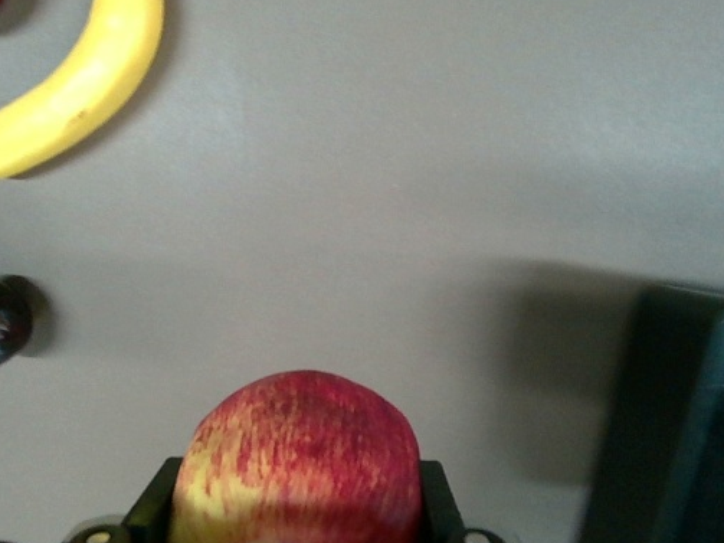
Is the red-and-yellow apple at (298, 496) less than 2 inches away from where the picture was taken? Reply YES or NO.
NO.

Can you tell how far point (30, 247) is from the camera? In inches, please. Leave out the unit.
15.0

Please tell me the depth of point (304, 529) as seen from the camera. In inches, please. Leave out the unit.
4.5

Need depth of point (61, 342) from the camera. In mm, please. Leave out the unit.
396

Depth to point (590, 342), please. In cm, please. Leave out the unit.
38.7

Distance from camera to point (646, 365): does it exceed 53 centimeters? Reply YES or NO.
NO.

